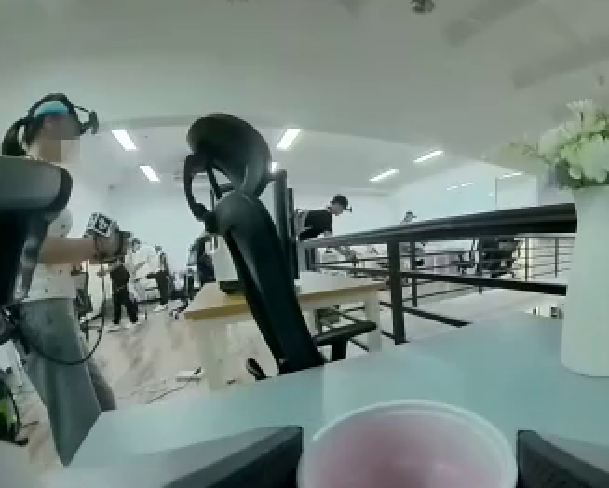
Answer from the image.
(1) Tell me which of the spot at pixel (310, 280) and the spot at pixel (542, 153) sits nearer to the lens. Reply in plain English.
Solution: The spot at pixel (542, 153), by the look of it.
(2) Looking at this photo, what's the depth of the spot at pixel (414, 77)? Reply in plain English.
Solution: I'd say 10.0 feet.
(3) What's the camera's distance to the spot at pixel (565, 75)? Reply in plain English.
Solution: The camera is 8.8 feet from the spot at pixel (565, 75).
(4) Estimate the extra distance from the camera to the spot at pixel (496, 174) compared with the spot at pixel (332, 49). Reply in plain English.
Solution: Depth difference is 5.0 feet.
(5) Next, the distance between the spot at pixel (542, 153) and the spot at pixel (332, 49). Reply in plain English.
Solution: roughly 10.5 feet
(6) Tell me the distance between the camera and the spot at pixel (399, 237). Reply in plain English.
Solution: It's about 4.2 feet away.
